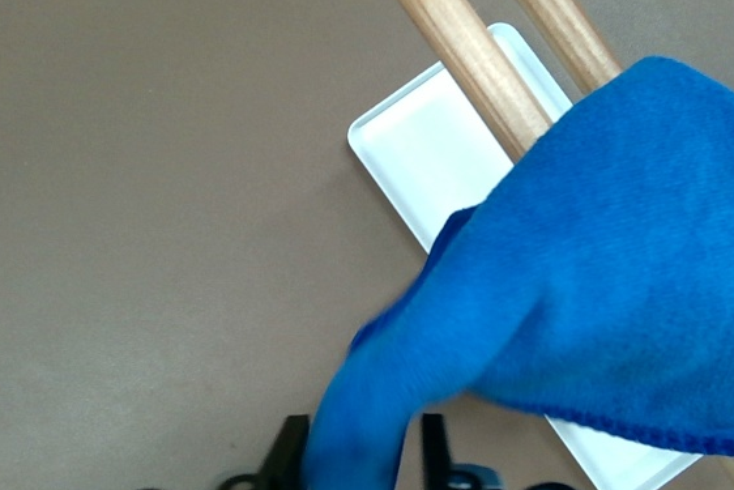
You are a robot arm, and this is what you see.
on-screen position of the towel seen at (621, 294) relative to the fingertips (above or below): above
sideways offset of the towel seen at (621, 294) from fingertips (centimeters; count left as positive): -6
